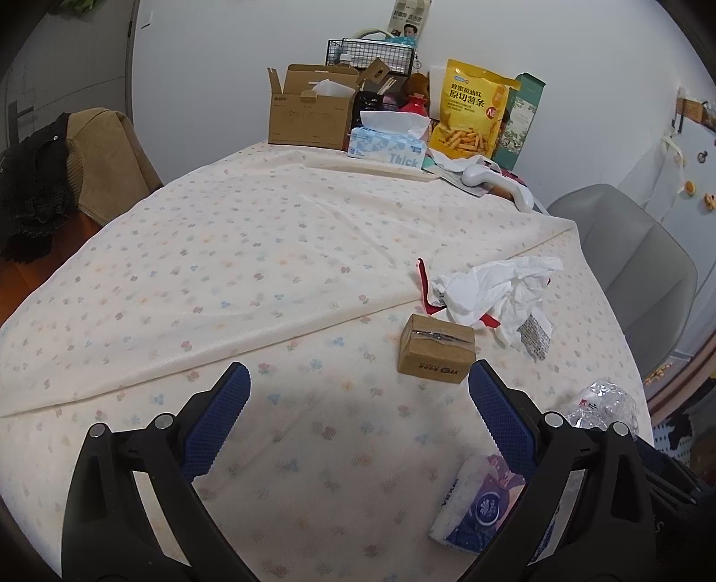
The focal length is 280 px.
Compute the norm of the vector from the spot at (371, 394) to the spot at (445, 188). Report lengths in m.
0.395 metres
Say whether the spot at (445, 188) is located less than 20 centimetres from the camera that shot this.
no
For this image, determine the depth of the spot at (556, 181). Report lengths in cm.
79.7 centimetres
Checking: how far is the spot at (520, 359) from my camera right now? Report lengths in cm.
19.4 centimetres
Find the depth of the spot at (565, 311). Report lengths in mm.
254 millimetres
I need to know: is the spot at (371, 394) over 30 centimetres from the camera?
no
